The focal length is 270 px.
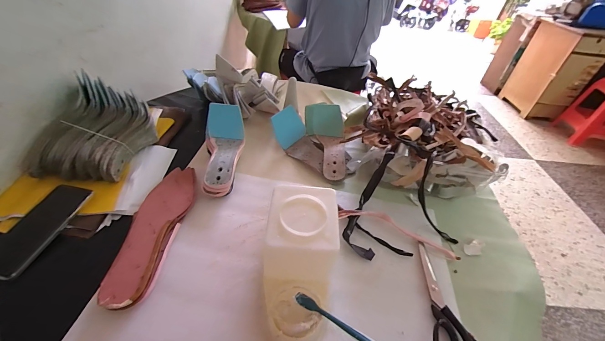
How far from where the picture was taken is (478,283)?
0.441 meters

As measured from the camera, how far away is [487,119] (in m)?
2.267

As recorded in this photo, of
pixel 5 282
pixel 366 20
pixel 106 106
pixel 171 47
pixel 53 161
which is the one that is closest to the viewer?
pixel 5 282

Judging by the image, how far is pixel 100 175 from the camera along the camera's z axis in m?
0.500

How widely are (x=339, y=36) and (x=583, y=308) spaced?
156.8cm

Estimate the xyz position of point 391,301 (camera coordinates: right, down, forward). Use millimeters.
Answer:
(134, 196, 400)

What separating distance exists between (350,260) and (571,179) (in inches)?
82.92

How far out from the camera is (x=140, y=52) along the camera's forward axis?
83.4 cm

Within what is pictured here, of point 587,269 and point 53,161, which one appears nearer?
point 53,161

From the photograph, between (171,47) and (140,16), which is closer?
(140,16)

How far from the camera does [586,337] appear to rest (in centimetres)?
104.3

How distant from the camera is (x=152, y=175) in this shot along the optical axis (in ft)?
1.801

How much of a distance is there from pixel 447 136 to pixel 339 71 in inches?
34.50

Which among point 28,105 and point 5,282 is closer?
point 5,282

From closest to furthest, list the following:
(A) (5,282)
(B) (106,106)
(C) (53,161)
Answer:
(A) (5,282), (C) (53,161), (B) (106,106)

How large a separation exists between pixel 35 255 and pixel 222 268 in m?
0.284

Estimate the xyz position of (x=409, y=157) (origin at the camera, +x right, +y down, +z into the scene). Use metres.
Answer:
(0.212, -0.025, 0.525)

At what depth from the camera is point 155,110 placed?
2.320ft

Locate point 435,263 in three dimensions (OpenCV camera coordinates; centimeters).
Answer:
(22.4, 15.6, 44.9)

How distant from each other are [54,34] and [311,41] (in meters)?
1.022

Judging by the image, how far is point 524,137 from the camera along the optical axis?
6.773 feet

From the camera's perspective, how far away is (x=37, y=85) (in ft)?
1.722

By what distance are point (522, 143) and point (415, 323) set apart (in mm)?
2265
